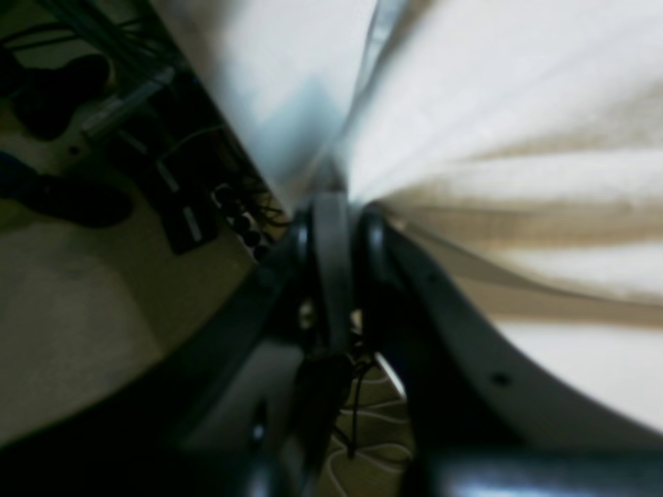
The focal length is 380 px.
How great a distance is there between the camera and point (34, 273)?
1.224 metres

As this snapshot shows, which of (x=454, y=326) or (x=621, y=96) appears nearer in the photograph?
(x=454, y=326)

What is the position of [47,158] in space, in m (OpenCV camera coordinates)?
(-0.884, -0.281, 1.220)

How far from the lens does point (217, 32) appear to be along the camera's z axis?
19.8 centimetres

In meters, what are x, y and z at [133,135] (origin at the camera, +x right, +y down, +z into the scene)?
(-0.609, -0.349, 1.199)

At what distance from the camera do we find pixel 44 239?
1.232m

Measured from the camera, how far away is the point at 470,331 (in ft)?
0.220

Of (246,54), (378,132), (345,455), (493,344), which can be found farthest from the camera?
(345,455)

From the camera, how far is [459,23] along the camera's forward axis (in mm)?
146

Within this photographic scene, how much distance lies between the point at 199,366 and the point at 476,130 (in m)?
0.129

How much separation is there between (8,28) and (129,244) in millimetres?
821

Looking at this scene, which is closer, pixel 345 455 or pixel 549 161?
pixel 549 161

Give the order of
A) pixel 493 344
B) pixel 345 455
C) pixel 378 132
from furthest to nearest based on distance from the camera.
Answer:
pixel 345 455 → pixel 378 132 → pixel 493 344

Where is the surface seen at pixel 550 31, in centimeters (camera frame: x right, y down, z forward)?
(8.8, -8.8, 14.8)

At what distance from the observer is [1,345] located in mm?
1211

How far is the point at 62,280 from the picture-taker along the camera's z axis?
121.1cm

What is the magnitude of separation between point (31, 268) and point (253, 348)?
4.866 ft

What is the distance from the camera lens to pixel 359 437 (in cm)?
92.9

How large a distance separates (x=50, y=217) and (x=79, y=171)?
0.182 meters

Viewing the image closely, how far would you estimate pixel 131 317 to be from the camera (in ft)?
3.860

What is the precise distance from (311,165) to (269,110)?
0.119 feet

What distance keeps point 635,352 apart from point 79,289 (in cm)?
138.9

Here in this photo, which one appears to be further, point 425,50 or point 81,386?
point 81,386
